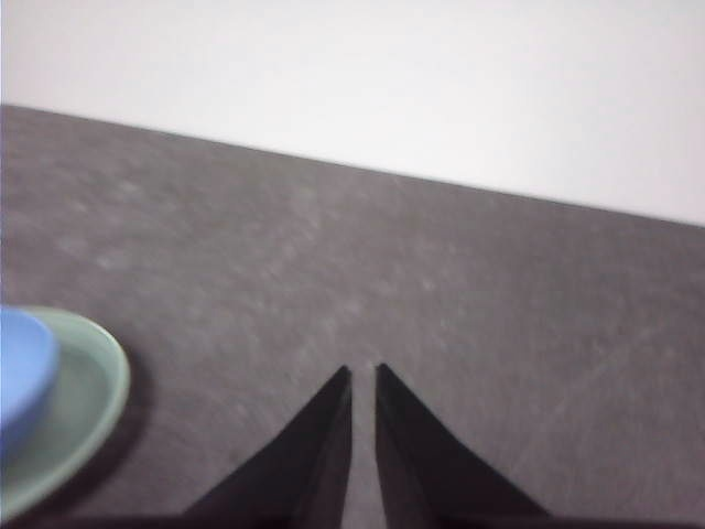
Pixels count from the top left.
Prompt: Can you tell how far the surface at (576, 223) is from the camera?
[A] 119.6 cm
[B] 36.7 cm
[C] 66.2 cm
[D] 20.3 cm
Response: C

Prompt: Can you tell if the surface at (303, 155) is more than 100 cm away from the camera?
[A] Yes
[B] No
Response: B

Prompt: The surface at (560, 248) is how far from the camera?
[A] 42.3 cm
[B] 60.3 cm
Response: B

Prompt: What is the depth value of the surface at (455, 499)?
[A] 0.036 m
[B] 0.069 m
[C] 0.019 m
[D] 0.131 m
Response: B

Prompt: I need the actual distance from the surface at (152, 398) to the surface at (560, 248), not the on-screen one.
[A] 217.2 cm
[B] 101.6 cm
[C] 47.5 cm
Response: C

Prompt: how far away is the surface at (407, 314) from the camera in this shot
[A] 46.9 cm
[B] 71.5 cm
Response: A

